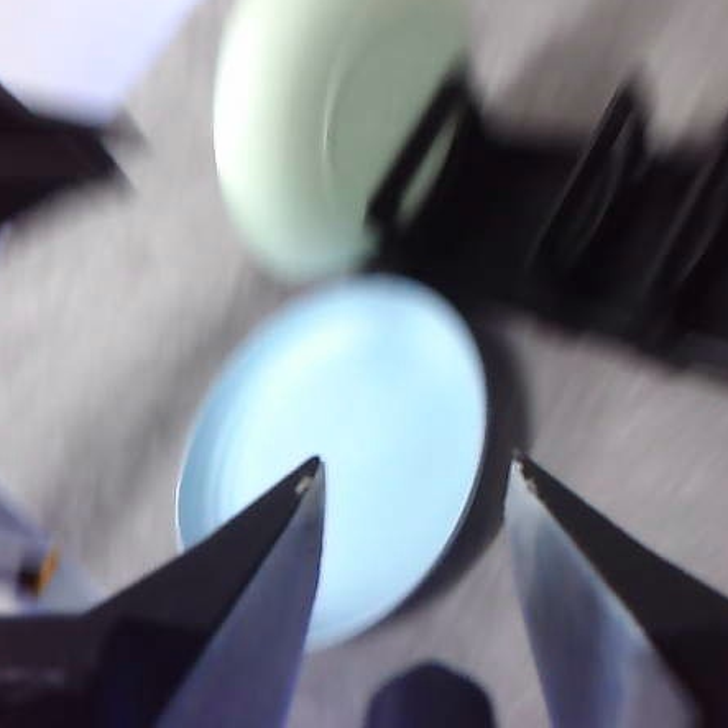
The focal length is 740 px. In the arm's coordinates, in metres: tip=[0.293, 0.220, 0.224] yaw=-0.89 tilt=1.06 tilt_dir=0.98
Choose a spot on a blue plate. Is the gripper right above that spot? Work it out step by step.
Blue plate: at (340, 418)
Going straight down, the gripper lands at: (666, 681)
Error right in the picture ≈ -0.158 m
Error up in the picture ≈ 0.153 m
Picture right, in the arm's axes = (cos(yaw), sin(yaw)) = (cos(-0.89), sin(-0.89)) = (0.629, -0.777)
Picture up, in the arm's axes = (-sin(yaw), cos(yaw)) = (0.777, 0.629)
Move = error right * picture right + error up * picture up = -0.158 * (0.629, -0.777) + 0.153 * (0.777, 0.629) = (0.019, 0.219) m
Target = tip + move = (0.293, 0.220) + (0.019, 0.219) = (0.312, 0.439) m
Distance to move = sqrt(0.019^2 + 0.219^2) = 0.220 m
Lined up (within 0.02 m)? 0.220 >= 0.02, so no
